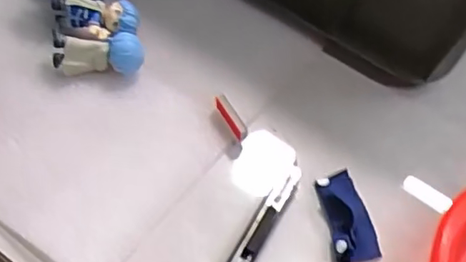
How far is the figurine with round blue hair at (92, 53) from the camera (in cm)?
41.4
